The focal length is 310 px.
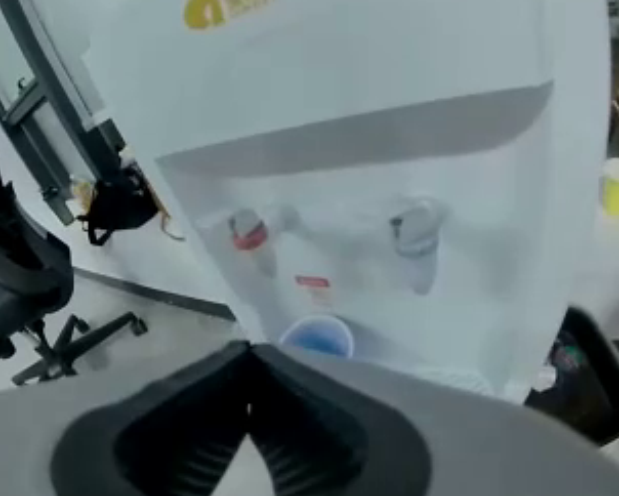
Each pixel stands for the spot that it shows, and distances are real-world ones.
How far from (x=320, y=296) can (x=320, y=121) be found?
0.196 meters

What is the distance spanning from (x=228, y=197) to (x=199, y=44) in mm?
136

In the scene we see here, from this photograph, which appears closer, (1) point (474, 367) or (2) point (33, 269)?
(1) point (474, 367)

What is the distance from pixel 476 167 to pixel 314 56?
0.100 m

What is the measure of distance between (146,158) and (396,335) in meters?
0.276

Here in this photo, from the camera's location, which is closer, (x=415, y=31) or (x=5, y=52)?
(x=415, y=31)

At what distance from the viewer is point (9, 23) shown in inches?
28.95

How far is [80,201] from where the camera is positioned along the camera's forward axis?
4.242 ft

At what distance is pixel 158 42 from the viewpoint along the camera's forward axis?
134 mm

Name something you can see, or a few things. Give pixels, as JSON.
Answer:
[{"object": "black bin", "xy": [585, 378]}]

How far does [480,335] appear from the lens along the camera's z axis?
0.259 m

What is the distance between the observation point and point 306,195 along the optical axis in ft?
0.750

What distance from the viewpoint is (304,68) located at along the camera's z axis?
12.6 cm

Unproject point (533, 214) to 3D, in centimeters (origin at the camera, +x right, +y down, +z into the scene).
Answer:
(11.9, -1.4, 15.2)

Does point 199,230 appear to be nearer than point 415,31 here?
No

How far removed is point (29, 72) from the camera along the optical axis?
998 millimetres

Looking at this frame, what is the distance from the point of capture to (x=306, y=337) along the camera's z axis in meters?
0.322

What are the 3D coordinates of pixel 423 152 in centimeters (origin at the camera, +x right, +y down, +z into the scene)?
(6.4, -5.0, 16.5)
